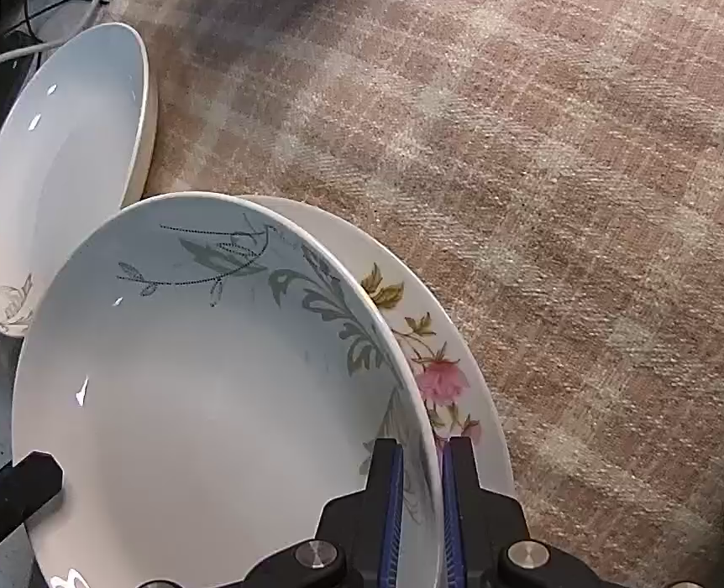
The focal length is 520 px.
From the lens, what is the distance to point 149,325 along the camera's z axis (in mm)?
174

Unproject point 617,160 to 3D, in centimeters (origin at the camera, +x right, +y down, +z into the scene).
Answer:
(8.0, -4.4, 14.7)

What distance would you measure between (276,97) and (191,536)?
0.173 meters

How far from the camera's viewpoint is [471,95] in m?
0.169

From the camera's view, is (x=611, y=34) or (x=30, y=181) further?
(x=30, y=181)

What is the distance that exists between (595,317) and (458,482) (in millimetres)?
77

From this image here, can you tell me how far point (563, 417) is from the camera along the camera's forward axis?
145 millimetres

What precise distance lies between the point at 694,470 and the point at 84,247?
0.214m

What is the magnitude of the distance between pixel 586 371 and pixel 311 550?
103mm

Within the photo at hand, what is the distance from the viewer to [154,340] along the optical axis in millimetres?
174

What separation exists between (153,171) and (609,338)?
0.214 m

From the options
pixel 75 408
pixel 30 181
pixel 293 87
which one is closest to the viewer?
pixel 75 408

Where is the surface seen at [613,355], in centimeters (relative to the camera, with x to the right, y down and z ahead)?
(7.5, 1.8, 14.1)

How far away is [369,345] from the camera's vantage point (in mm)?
139

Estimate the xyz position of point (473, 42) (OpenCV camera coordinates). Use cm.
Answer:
(3.9, -9.4, 17.3)

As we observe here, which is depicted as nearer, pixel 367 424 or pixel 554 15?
pixel 367 424

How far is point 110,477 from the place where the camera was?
0.174 metres

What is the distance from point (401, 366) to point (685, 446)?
3.63 inches

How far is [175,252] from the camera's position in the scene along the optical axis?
0.161 meters

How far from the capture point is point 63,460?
176 mm

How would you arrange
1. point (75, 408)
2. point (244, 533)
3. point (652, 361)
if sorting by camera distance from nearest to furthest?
point (652, 361) → point (244, 533) → point (75, 408)

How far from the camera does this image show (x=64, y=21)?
0.388 metres

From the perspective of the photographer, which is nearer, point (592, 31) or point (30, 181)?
point (592, 31)
